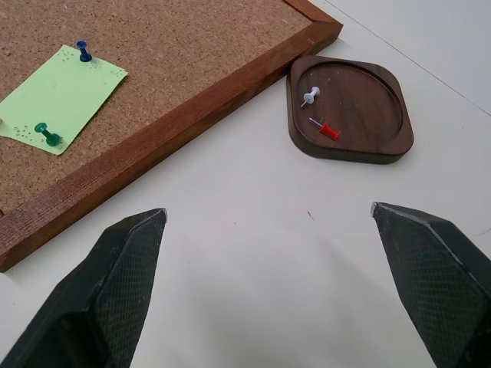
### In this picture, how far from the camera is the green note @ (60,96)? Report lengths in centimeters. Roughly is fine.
roughly 19 cm

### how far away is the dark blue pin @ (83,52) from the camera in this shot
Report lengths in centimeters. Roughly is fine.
roughly 20 cm

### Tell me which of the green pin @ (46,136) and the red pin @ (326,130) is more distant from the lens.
the red pin

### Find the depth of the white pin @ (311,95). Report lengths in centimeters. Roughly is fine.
roughly 21 cm

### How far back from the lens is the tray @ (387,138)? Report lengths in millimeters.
roughly 213 mm

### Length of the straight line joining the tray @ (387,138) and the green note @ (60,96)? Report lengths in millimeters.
roughly 220 mm

